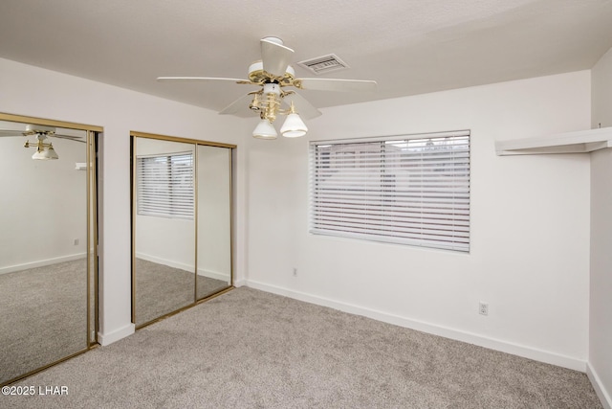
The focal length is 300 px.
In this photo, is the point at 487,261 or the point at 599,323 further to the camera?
the point at 487,261

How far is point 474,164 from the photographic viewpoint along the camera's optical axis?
2.81 meters

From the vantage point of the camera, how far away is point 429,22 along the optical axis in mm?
1688

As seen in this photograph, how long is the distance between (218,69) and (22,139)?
1615mm

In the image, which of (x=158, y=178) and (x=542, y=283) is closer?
(x=542, y=283)

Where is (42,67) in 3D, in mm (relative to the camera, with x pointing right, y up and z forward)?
(-2058, 1068, 2355)

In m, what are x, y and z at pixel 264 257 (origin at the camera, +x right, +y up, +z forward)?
(-0.57, -0.73, 4.16)

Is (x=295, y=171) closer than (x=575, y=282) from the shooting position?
No

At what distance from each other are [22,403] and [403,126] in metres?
3.81

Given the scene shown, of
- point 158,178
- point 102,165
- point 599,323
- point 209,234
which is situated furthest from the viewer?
point 209,234

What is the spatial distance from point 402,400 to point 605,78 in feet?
8.73

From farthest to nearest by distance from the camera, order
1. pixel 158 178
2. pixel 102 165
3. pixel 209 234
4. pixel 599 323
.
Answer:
pixel 209 234 > pixel 158 178 > pixel 102 165 > pixel 599 323

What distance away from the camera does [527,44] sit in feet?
6.43

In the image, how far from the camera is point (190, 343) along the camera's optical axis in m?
2.82

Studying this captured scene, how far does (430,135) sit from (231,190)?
262cm

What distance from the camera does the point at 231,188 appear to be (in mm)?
4215

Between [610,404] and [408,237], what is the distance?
1.82 m

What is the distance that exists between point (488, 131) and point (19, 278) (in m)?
4.14

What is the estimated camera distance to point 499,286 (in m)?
2.73

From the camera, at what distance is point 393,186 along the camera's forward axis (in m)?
3.31

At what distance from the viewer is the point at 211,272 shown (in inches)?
156

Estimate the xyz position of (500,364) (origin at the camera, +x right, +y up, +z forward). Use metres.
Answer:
(1.62, -1.33, 2.52)

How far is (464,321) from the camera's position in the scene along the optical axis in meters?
2.89
